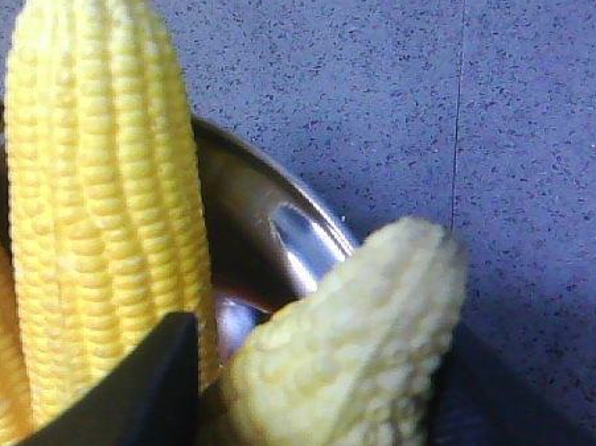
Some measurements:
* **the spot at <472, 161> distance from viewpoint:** 323 mm.
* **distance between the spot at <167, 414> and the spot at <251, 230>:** 82 mm.
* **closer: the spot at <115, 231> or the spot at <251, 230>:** The spot at <115, 231>.
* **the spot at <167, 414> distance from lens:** 112 mm.
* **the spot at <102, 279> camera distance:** 166 mm.
